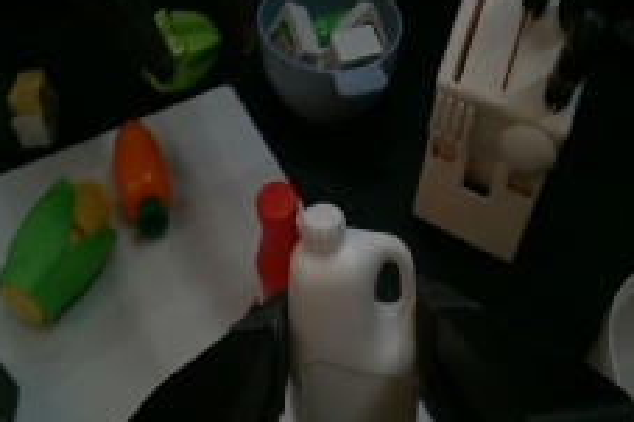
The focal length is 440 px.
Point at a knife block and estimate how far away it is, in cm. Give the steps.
Location: (504, 68)
Endpoints: (435, 86), (568, 130)
Span in the image = √((568 − 435)² + (130 − 86)²) = 140 px
Actual span ≈ 6.9 cm
Depth = focal length × actual span ÷ span in the image = 440 × 6.9 ÷ 140 = 21.7 cm
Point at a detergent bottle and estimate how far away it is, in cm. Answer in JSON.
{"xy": [350, 342], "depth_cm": 12.2}
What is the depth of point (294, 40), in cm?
34.4
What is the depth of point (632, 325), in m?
0.252
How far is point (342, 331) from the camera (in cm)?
12.1
